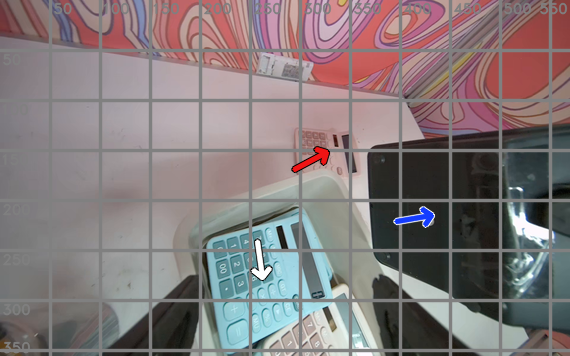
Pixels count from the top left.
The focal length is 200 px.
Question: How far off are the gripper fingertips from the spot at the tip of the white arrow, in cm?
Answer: 15.8 cm

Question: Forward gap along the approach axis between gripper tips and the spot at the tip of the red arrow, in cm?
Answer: 37.0 cm

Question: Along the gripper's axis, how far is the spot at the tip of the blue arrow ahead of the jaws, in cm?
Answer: 6.1 cm

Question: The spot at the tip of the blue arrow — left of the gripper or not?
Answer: nope

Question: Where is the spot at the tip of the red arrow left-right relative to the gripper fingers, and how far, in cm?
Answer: right by 9.5 cm

